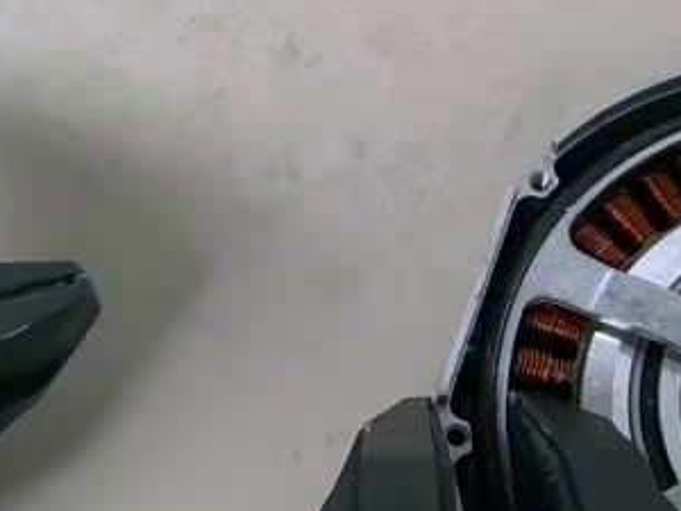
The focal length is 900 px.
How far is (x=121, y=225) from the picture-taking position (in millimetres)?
170

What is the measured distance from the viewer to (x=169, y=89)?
178mm

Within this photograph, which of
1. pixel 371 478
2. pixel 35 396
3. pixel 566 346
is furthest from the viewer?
pixel 35 396

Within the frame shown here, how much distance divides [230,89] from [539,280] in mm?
90

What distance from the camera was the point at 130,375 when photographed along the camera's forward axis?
6.18 inches

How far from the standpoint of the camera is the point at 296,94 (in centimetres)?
17.0

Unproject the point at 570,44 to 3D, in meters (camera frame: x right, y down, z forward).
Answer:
(0.040, -0.037, 0.158)

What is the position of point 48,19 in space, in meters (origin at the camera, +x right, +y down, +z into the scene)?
(-0.061, -0.049, 0.192)

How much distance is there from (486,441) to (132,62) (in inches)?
4.58

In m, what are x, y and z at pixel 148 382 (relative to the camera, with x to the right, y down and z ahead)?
(-0.033, 0.022, 0.156)

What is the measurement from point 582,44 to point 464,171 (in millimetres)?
30

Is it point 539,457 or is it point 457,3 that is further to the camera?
point 457,3

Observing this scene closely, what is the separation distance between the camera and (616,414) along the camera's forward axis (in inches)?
3.91

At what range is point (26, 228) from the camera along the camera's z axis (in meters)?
0.17

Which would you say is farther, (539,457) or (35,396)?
(35,396)

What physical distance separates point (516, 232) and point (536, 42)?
0.06m

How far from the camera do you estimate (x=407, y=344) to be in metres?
0.15

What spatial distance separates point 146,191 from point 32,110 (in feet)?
0.11

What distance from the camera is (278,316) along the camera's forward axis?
0.507 ft

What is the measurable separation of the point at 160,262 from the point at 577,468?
10.6 cm

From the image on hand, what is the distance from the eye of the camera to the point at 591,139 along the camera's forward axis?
0.11m

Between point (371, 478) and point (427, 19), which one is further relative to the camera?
point (427, 19)

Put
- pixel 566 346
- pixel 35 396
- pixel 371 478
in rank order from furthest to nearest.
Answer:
pixel 35 396 → pixel 566 346 → pixel 371 478
